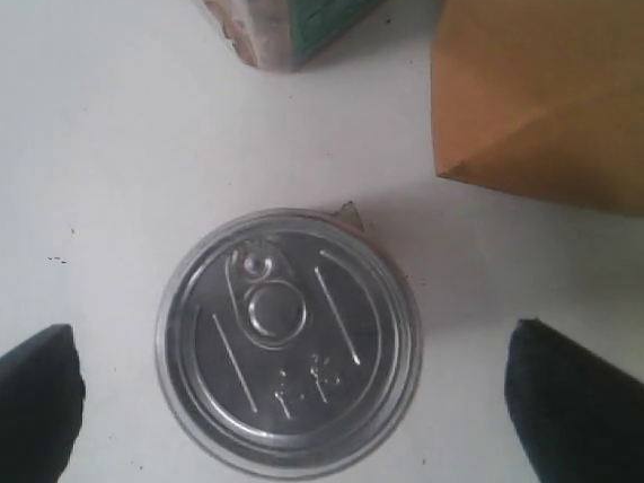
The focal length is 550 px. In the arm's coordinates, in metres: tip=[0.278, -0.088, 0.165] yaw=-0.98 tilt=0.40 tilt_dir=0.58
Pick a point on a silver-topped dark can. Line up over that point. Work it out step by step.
Silver-topped dark can: pixel (288, 344)
Where the gripper would land: (291, 334)
Gap right in the picture ~ -0.001 m
Gap up in the picture ~ -0.003 m
Picture right, in the arm's axes = (cos(yaw), sin(yaw)) = (cos(-0.98), sin(-0.98)) = (0.557, -0.830)
Picture up, in the arm's axes = (-sin(yaw), cos(yaw)) = (0.830, 0.557)
Move = gap right * picture right + gap up * picture up = -0.001 * (0.557, -0.830) + (-0.003) * (0.830, 0.557) = (-0.003, -0.001) m
New position = tip + move = (0.278, -0.088) + (-0.003, -0.001) = (0.275, -0.089) m
Distance to move = sqrt((-0.003)**2 + (-0.001)**2) = 0.003 m
Lined up already (within 0.02 m)? 0.003 < 0.02, so yes
